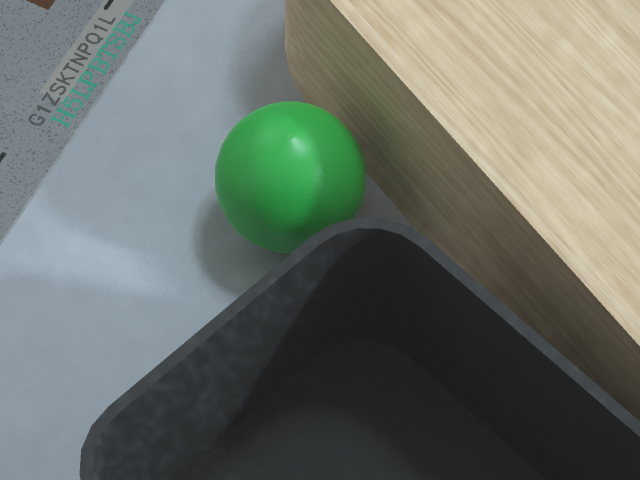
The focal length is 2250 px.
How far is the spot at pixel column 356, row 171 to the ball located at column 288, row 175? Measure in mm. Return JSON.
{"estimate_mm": 29}
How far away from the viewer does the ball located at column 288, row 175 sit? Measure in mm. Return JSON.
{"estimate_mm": 812}
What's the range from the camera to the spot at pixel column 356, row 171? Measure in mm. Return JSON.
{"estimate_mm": 827}
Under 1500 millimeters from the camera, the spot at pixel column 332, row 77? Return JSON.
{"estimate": true}
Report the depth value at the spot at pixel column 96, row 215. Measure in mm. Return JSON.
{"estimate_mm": 865}
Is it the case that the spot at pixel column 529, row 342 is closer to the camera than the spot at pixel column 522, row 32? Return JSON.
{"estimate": true}
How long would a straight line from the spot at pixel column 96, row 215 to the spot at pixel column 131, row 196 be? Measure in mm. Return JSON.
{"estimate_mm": 16}
